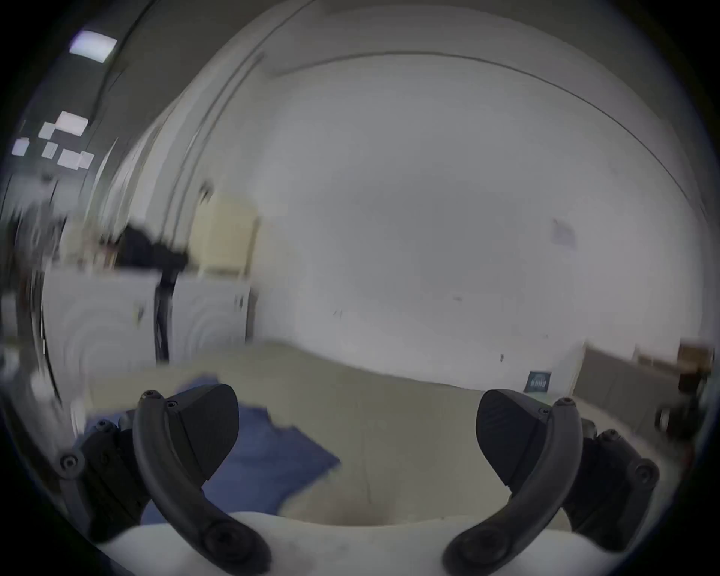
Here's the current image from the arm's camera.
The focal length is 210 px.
### Please compute the straight-line distance between the point at column 498, row 369 and the point at column 363, row 114. Use centimetres. Tell me briefly.
I'd say 192 centimeters.

### Judging by depth only, is the point at column 317, row 453 nearer to the viewer than the point at column 441, row 376? Reply YES or NO.
YES

### Which is closer to where the photo was taken from, the point at column 498, row 369 or the point at column 363, row 114? Tell me briefly.
The point at column 498, row 369 is the nearer one.

### What's the spatial distance between the point at column 441, row 376 and the point at column 488, row 306 in centimetres? Tell me briefly.
46 centimeters or so.

### Please tell me the depth of the point at column 488, row 306 as seen from the camera. Use centimetres. Tell me briefly.
Roughly 101 centimeters from the viewpoint.

